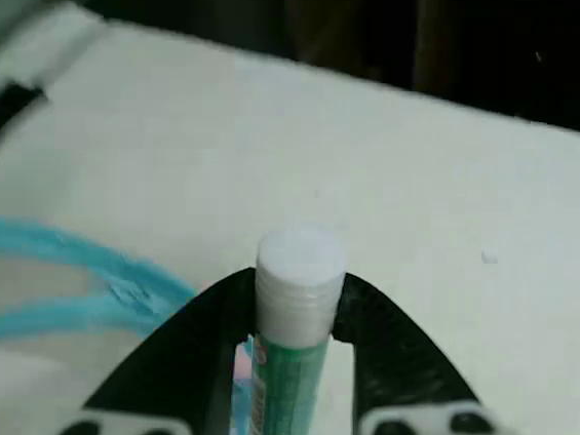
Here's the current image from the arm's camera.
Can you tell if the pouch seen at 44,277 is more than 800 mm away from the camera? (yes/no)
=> no
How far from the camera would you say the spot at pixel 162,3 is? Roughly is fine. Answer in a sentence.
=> The spot at pixel 162,3 is at a depth of 882 mm.
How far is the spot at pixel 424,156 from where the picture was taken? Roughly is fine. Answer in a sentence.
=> Looking through the camera, the spot at pixel 424,156 is about 431 mm away.
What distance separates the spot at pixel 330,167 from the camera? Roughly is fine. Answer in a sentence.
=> From the lens, the spot at pixel 330,167 is about 438 mm away.
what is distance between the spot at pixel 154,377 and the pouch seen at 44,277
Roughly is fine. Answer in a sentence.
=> The spot at pixel 154,377 and the pouch seen at 44,277 are 367 mm apart.
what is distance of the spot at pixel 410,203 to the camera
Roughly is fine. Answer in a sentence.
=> The camera's distance to the spot at pixel 410,203 comes out to 402 mm.
